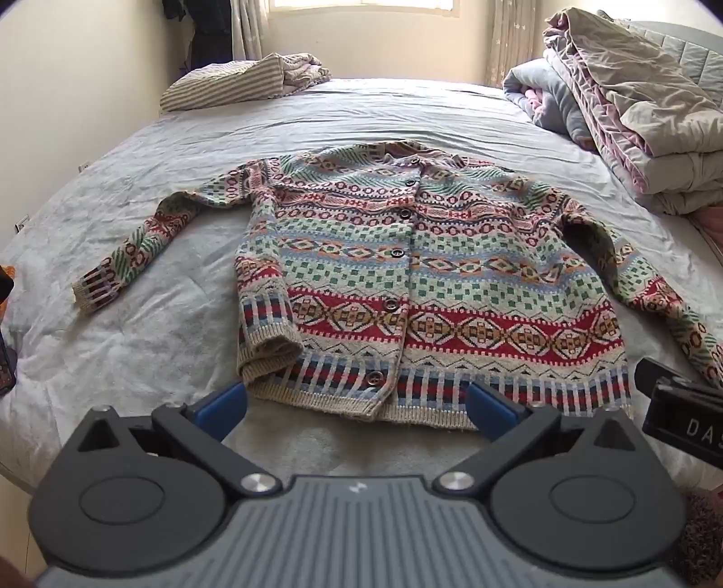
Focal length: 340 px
| camera depth of the bed at (135,316) | 0.32 m |
| the patterned knit cardigan at (406,281) distance from lens | 0.32 m |
| the striped pillow at (217,86) camera range | 0.97 m |
| Distance (the bed at (135,316), the striped pillow at (217,86)) | 1.08 m |
